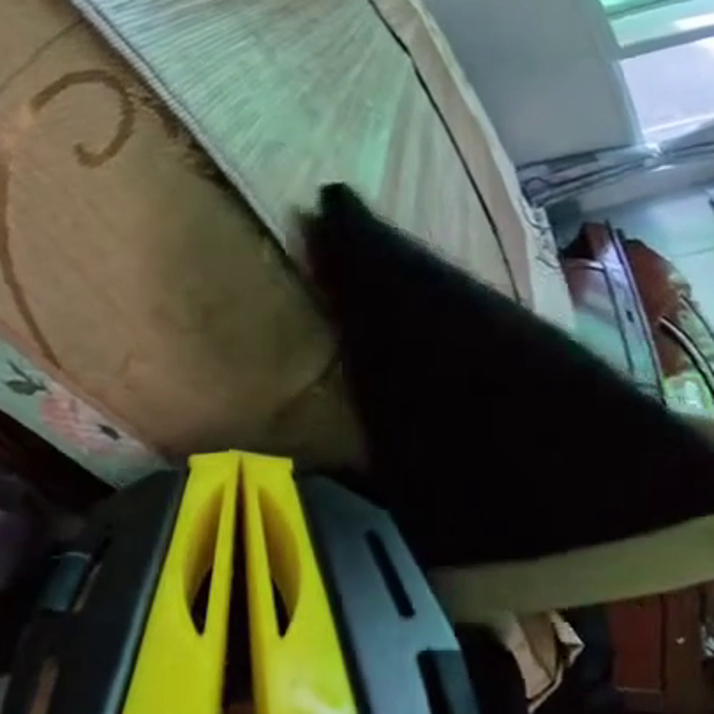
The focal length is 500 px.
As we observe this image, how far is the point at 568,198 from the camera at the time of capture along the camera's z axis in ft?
9.548

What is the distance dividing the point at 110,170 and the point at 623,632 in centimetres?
152.6

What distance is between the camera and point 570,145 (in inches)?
107.33

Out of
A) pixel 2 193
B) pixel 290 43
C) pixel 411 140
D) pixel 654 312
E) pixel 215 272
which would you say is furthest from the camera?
pixel 654 312

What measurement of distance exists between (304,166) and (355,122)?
0.198m

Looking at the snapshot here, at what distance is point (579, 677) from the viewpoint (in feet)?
3.392

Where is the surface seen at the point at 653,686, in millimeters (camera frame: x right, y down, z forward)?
(859, 800, 1046)

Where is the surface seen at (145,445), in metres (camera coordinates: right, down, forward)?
(-0.165, 0.066, 0.363)

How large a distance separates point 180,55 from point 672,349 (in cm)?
224.7

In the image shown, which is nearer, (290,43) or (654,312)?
(290,43)

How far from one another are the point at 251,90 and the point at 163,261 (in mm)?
159

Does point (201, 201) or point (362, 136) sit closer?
point (201, 201)

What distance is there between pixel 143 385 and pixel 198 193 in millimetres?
137

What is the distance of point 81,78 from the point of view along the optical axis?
223mm

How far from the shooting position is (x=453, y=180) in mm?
931

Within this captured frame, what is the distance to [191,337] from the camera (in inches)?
12.33

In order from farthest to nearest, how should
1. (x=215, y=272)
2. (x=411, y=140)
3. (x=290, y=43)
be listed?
1. (x=411, y=140)
2. (x=290, y=43)
3. (x=215, y=272)

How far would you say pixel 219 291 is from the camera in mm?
306

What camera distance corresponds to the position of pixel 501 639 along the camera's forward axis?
621 mm

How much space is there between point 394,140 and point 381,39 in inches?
12.56

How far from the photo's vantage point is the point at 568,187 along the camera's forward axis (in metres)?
2.840

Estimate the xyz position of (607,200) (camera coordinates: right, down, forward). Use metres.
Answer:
(1.544, -0.993, 2.896)

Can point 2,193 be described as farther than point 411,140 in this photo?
No
